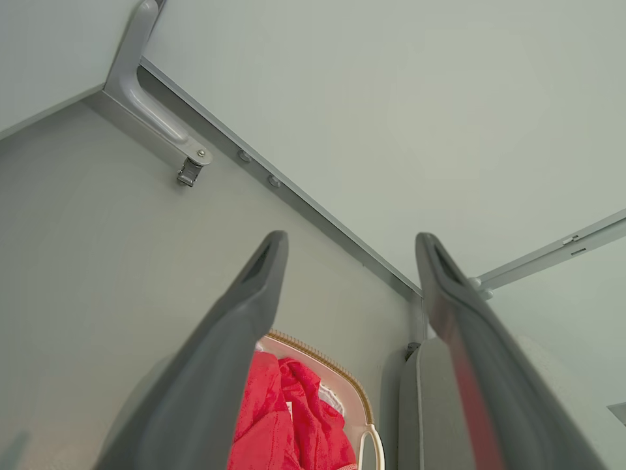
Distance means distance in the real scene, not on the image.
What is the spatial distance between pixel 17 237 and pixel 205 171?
342mm

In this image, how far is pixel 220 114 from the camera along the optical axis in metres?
0.680

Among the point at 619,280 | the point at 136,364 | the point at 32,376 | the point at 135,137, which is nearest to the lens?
the point at 32,376

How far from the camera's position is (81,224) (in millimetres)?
504

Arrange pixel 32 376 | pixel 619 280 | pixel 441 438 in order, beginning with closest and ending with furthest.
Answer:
pixel 32 376, pixel 441 438, pixel 619 280

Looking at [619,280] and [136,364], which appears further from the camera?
[619,280]

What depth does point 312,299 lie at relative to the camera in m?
0.733

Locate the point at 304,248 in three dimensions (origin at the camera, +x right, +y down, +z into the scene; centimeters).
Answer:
(-1.7, 3.2, 79.5)

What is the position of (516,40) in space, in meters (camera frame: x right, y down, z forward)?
(0.331, -0.318, 0.470)

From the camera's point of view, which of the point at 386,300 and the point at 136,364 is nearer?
the point at 136,364

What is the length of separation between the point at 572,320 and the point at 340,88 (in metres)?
0.952

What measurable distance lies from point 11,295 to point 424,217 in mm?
736

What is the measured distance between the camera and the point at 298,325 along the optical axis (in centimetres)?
67.4

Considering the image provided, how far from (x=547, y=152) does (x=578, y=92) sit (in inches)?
4.72

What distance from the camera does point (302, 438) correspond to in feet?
1.384

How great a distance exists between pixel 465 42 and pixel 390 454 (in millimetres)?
802

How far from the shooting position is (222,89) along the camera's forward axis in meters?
0.642

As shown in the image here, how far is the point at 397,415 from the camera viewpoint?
72.6 cm

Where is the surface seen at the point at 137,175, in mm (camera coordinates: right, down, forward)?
(-318, -108, 601)

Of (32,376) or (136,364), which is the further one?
(136,364)

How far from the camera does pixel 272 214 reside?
778 millimetres

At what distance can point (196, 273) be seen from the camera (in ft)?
1.922

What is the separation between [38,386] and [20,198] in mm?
259
